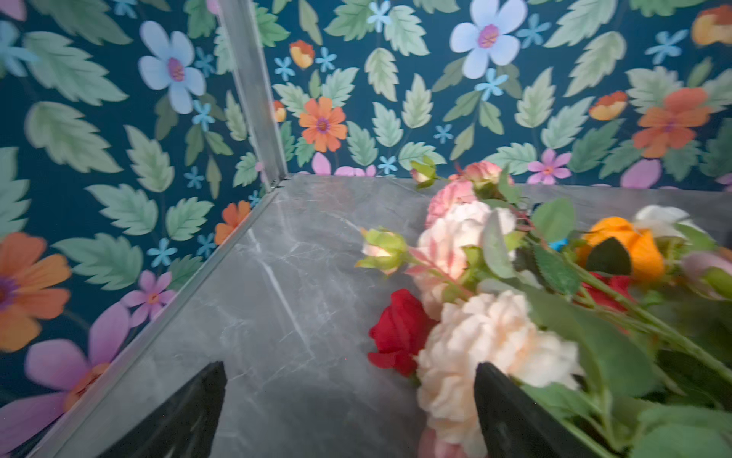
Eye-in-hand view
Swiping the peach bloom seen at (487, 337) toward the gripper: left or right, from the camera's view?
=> Left
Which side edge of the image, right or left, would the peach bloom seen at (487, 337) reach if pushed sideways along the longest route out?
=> Left
